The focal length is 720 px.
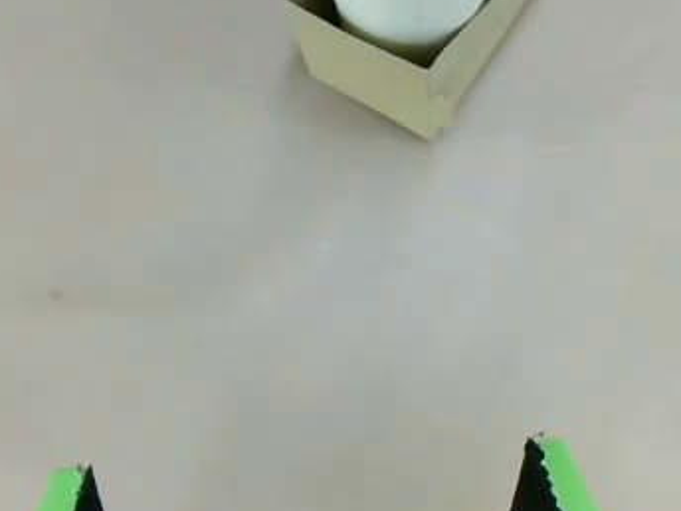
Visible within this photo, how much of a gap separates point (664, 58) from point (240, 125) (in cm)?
26.5

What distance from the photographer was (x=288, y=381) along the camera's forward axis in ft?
1.295

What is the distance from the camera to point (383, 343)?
1.296 feet

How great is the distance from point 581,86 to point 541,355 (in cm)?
16.0

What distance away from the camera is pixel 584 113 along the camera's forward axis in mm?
405

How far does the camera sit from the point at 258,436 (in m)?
0.392

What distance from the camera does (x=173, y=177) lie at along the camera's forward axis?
0.411 metres

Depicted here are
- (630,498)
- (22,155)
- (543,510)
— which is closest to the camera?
(543,510)

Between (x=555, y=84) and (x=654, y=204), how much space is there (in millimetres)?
91

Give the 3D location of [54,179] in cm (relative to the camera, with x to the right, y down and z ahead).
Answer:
(-17.4, -4.8, 41.5)

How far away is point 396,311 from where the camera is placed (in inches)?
15.62

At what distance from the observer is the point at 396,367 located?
393 mm

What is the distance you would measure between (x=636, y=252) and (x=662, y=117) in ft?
0.279

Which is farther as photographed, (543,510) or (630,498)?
(630,498)

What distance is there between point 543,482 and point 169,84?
36.1cm

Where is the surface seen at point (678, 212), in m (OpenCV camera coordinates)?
(0.201, -0.027, 0.397)

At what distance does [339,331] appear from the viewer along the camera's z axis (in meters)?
0.397

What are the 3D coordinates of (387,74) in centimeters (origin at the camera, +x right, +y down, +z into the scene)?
(2.3, -8.6, 33.5)

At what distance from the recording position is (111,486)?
15.45 inches

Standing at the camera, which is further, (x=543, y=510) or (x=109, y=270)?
(x=109, y=270)

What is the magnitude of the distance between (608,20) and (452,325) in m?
0.213

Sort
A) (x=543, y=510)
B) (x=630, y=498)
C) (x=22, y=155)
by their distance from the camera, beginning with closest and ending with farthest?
(x=543, y=510) < (x=630, y=498) < (x=22, y=155)
